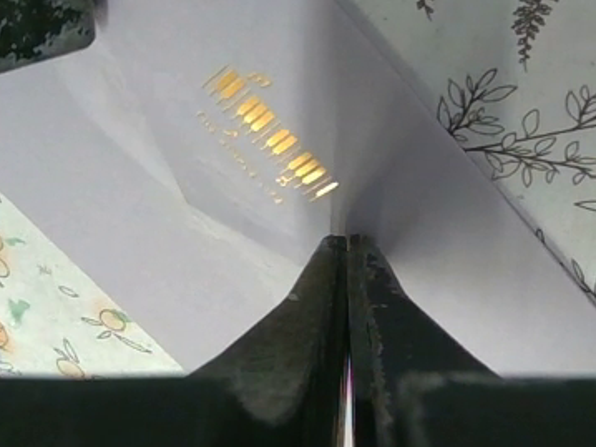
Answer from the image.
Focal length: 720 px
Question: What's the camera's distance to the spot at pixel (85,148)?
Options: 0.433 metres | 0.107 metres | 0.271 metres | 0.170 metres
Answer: 0.170 metres

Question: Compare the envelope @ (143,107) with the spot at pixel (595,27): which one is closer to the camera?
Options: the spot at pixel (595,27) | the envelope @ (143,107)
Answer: the spot at pixel (595,27)

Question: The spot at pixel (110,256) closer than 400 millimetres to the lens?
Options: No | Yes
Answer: Yes

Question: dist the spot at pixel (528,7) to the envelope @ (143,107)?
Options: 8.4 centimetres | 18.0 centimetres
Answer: 8.4 centimetres

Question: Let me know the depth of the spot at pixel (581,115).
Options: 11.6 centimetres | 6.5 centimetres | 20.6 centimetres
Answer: 11.6 centimetres

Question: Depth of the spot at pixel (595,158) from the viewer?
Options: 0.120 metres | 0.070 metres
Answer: 0.120 metres

